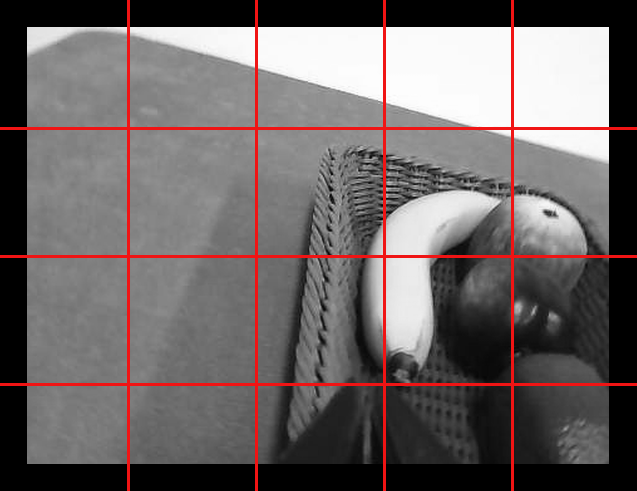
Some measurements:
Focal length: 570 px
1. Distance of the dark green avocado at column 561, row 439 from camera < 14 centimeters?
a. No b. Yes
a. No
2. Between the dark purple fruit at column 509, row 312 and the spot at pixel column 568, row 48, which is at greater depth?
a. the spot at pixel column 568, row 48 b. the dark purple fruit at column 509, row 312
a. the spot at pixel column 568, row 48
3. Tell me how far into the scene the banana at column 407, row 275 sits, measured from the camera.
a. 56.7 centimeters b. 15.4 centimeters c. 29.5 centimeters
c. 29.5 centimeters
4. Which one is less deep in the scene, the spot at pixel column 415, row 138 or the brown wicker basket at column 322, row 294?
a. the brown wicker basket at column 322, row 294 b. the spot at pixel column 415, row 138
a. the brown wicker basket at column 322, row 294
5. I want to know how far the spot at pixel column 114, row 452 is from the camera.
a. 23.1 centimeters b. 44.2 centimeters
a. 23.1 centimeters
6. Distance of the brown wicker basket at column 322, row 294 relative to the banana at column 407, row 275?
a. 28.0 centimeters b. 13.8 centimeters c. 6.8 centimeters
c. 6.8 centimeters
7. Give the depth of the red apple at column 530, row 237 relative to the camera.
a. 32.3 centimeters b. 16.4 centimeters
a. 32.3 centimeters
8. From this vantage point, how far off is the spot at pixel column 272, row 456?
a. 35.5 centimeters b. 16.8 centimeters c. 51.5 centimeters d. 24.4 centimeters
d. 24.4 centimeters
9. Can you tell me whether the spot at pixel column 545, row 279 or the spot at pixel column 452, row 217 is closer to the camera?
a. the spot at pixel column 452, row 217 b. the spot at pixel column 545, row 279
b. the spot at pixel column 545, row 279
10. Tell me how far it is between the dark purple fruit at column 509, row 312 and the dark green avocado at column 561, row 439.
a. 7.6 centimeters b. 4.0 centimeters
a. 7.6 centimeters
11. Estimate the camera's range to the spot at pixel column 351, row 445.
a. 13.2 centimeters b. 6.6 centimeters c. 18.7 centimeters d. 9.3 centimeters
d. 9.3 centimeters
